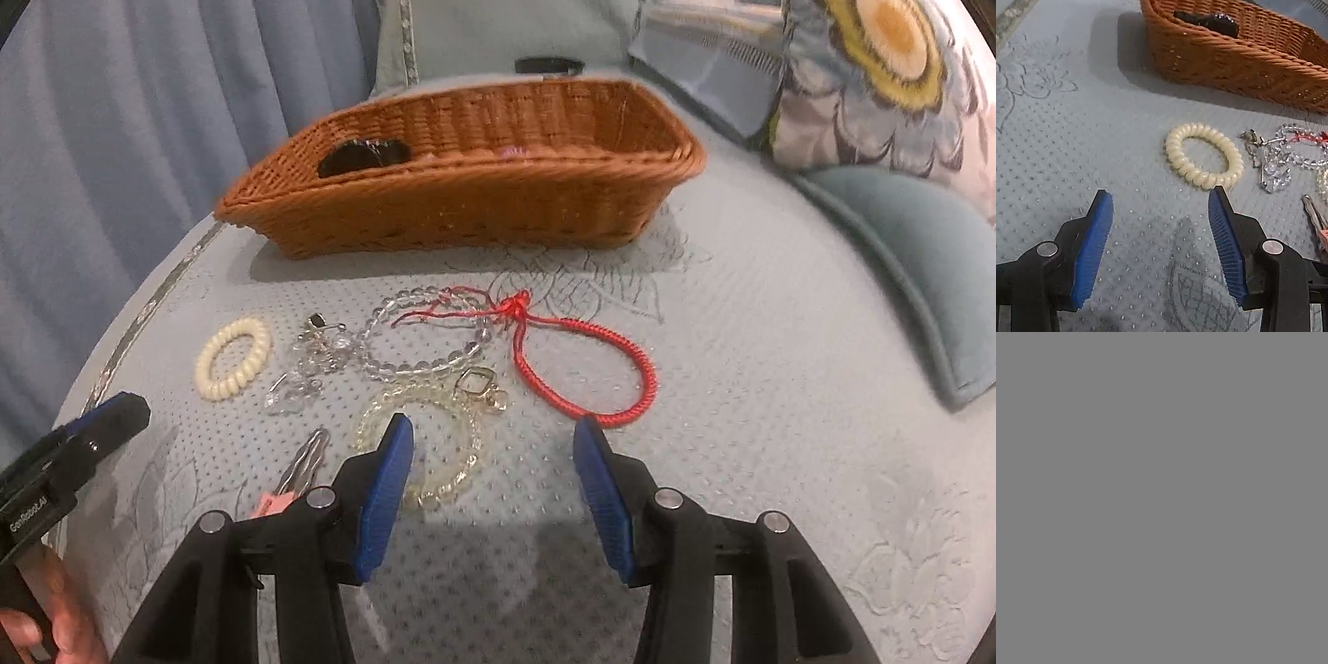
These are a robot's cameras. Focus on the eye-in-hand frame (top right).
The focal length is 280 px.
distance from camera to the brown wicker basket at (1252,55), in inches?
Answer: About 7.6in from the camera.
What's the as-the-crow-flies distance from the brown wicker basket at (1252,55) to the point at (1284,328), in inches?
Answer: Roughly 7.5in.
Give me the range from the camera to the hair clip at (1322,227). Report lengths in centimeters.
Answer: Roughly 16.6cm.
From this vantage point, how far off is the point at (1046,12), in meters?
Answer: 0.287m, roughly.
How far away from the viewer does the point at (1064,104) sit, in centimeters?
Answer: About 18.3cm from the camera.
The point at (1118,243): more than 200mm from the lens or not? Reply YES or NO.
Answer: NO
